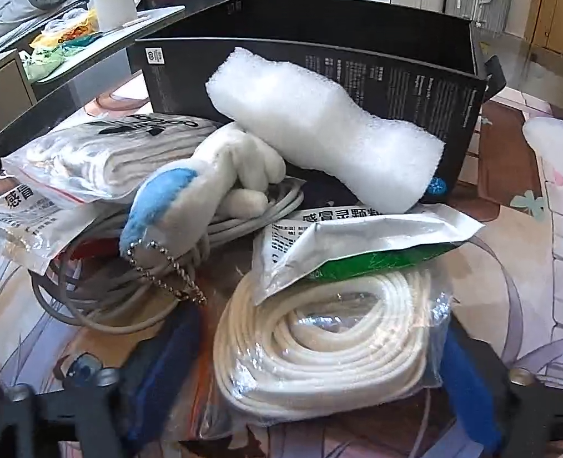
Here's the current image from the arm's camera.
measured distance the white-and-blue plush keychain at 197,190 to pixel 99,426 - 6.3 centimeters
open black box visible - yes
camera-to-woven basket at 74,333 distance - not visible
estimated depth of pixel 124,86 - 29.4 centimeters
